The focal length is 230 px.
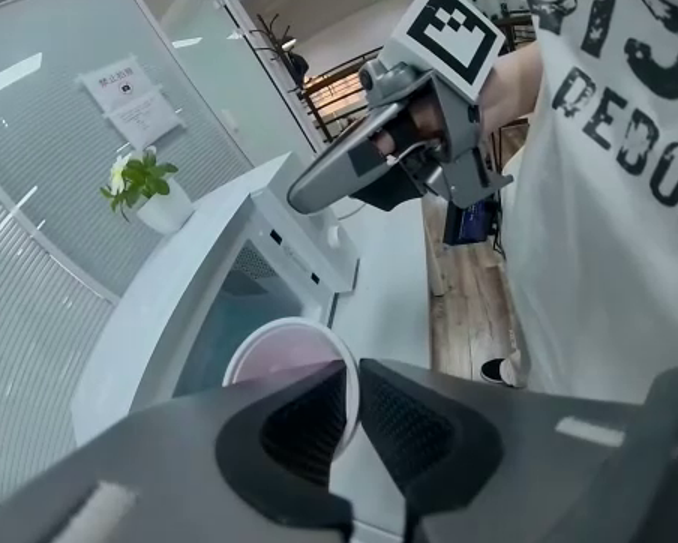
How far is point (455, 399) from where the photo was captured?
2.46 inches

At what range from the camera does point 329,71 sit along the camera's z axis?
6.276ft

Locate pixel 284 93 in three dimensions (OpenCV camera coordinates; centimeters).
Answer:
(-52.6, -160.7, 168.4)

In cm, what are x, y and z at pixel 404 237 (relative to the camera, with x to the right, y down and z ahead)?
(13.4, -6.9, 44.6)

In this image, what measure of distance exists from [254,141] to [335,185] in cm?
165.4

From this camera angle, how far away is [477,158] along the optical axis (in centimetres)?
14.1

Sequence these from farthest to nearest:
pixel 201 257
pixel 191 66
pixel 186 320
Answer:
pixel 191 66
pixel 201 257
pixel 186 320

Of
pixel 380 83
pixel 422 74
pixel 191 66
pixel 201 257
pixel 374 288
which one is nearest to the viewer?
pixel 422 74

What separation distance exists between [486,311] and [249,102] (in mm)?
2051

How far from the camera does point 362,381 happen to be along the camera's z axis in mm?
105

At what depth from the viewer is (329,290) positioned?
0.405 meters

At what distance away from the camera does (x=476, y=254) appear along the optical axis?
1.132 m

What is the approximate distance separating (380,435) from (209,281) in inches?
7.79

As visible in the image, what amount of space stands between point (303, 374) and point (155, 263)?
0.342 metres

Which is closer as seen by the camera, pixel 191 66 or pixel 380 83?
pixel 380 83

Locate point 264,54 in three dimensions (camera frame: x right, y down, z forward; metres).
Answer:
(-0.684, -1.859, 1.418)

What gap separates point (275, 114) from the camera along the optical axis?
5.342ft

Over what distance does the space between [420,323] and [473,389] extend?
0.902ft

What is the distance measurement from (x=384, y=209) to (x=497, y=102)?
133mm

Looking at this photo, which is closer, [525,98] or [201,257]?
[525,98]

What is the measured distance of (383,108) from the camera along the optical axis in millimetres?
123

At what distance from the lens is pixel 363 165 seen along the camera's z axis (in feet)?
0.451

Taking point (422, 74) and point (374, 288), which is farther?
point (374, 288)
